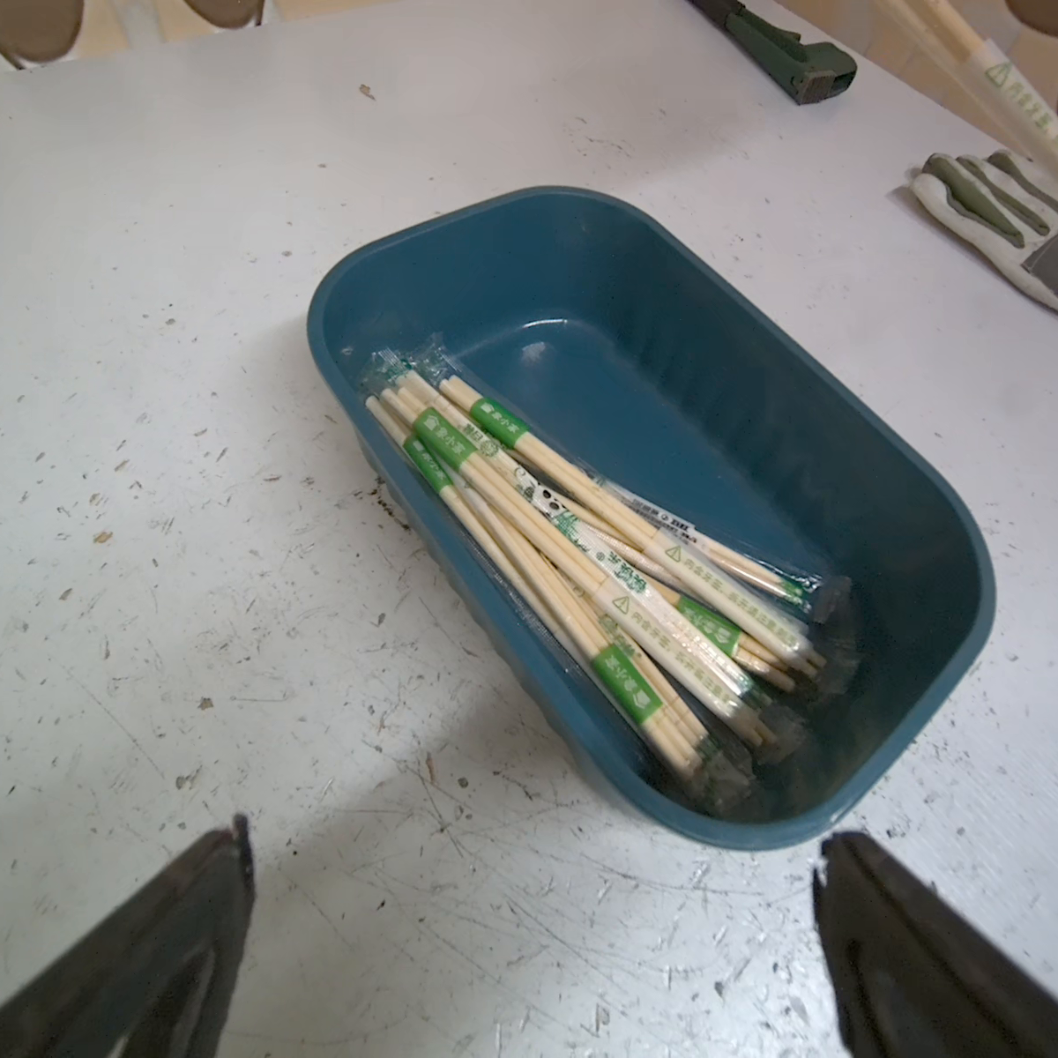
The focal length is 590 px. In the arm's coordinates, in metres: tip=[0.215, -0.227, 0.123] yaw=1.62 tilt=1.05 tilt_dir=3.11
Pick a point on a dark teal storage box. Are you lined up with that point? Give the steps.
Dark teal storage box: pixel (577, 310)
Going straight down, the gripper lands at: (491, 899)
Gap right in the image ≈ 0.036 m
Gap up in the image ≈ 0.262 m
Image right, in the arm's axes = (cos(yaw), sin(yaw)) = (cos(1.62), sin(1.62)) = (-0.049, 0.999)
Image up, in the arm's axes = (-sin(yaw), cos(yaw)) = (-0.999, -0.049)
Move = gap right × image right + gap up × image up = 0.036 × (-0.049, 0.999) + 0.262 × (-0.999, -0.049) = (-0.264, 0.023) m
New position = tip + move = (0.215, -0.227) + (-0.264, 0.023) = (-0.049, -0.204) m
Distance to move = √((-0.264)² + 0.023²) = 0.265 m
Lined up (within 0.02 m)? 0.265 ≥ 0.02, so no
